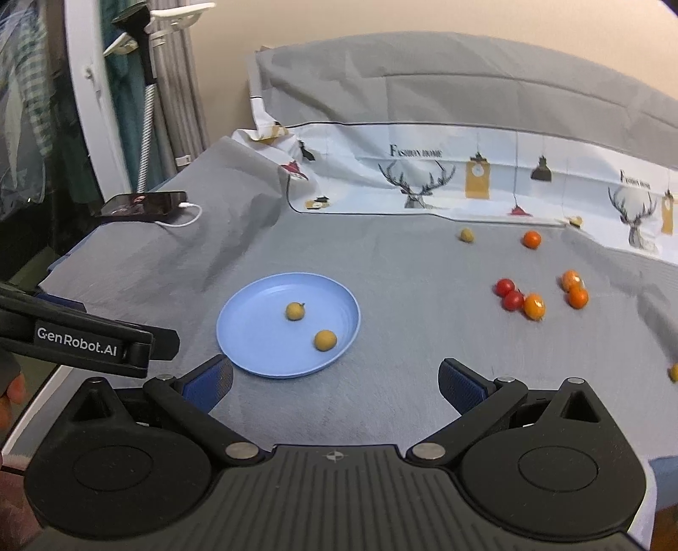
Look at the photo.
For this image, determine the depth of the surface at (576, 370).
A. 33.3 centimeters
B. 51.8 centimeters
A.
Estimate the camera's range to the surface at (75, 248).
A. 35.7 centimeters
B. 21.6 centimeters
A.
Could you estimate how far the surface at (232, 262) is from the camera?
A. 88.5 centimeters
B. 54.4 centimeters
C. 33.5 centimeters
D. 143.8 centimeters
B.
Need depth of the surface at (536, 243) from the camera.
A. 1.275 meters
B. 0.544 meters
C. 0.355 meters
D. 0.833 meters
B.
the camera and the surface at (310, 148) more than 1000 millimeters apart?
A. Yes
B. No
B.
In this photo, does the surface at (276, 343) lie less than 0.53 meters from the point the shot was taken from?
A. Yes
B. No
A.
